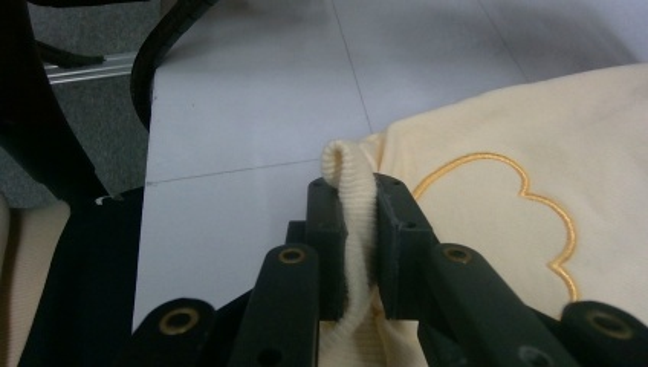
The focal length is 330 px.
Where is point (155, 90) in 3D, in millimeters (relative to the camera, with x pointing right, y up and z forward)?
(-88, 48, 173)

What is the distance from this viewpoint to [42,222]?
23.7cm

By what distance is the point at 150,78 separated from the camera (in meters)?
0.179

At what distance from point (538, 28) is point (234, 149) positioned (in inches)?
7.66

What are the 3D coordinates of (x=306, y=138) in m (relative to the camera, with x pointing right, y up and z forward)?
(-0.008, 0.022, 0.161)

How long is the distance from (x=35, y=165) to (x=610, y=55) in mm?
433

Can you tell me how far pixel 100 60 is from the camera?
1013mm

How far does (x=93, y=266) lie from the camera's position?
0.207m

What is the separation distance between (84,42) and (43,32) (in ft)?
0.479

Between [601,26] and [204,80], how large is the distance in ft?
0.782

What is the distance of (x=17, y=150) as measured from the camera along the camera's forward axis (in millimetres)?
276

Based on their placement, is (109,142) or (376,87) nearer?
(376,87)

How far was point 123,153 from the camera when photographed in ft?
2.932

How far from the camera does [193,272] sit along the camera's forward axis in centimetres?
13.2

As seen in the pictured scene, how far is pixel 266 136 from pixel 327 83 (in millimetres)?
46

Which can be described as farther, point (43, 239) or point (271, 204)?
point (43, 239)

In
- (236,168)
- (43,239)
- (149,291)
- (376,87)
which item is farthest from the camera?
(43,239)

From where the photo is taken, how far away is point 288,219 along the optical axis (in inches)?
5.61

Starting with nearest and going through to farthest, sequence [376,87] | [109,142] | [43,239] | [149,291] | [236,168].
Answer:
[149,291] → [236,168] → [376,87] → [43,239] → [109,142]

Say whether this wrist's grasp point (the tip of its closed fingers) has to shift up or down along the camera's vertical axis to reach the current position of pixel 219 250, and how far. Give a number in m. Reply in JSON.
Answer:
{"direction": "down", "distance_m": 0.021}

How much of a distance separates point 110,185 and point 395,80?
2.932ft

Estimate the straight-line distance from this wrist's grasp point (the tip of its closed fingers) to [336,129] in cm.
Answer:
6.1

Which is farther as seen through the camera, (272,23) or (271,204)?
(272,23)

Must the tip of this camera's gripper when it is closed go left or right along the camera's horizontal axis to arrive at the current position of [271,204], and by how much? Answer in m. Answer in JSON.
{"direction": "left", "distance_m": 0.032}

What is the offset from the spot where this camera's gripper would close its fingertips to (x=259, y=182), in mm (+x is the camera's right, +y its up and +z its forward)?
(-38, 7, 38)

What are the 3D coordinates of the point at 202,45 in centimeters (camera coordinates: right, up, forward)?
(-6.9, 7.8, 18.8)

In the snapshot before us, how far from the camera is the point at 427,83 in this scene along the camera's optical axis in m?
0.178
